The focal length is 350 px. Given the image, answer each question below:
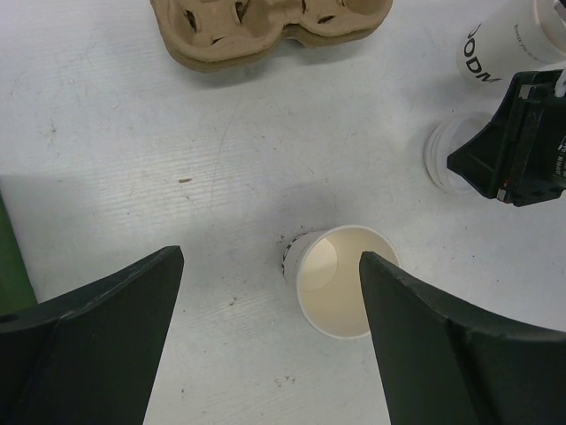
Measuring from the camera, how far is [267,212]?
36.1 cm

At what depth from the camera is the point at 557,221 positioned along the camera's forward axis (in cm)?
44.6

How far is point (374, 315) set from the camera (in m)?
0.12

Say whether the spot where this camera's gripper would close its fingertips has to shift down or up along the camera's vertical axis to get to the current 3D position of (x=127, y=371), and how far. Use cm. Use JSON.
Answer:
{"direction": "down", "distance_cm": 2.8}

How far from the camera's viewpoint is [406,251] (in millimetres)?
398

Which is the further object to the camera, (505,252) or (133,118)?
(505,252)

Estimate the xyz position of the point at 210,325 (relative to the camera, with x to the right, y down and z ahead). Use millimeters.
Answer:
(-72, 110, 350)

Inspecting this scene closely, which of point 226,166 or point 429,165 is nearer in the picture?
point 226,166

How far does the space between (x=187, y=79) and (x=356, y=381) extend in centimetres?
36.8

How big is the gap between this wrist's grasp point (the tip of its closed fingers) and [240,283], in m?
0.22

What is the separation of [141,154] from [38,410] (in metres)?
0.29

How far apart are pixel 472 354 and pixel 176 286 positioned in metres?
0.11

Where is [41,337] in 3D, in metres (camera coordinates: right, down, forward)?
(-0.045, 0.022, 0.064)

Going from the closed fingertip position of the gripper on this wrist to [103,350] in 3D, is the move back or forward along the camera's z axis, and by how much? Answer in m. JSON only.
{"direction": "back", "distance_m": 0.064}

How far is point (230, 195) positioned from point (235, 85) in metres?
0.11

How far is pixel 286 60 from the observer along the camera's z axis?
1.184 ft

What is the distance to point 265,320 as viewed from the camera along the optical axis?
363mm

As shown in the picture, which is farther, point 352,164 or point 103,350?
point 352,164

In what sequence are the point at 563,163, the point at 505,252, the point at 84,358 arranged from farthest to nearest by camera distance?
the point at 505,252
the point at 563,163
the point at 84,358

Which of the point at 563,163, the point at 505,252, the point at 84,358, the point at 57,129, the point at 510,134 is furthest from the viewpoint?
the point at 505,252

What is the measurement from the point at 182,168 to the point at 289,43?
0.17m

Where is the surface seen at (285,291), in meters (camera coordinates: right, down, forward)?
(0.004, 0.079, 0.367)

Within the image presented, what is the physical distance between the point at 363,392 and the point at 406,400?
1.112 feet

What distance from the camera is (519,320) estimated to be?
43.6 cm

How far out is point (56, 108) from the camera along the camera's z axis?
0.31 metres

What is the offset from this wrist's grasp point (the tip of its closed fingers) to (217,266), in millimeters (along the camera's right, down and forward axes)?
(-59, 33, 201)

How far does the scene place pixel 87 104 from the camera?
1.048ft
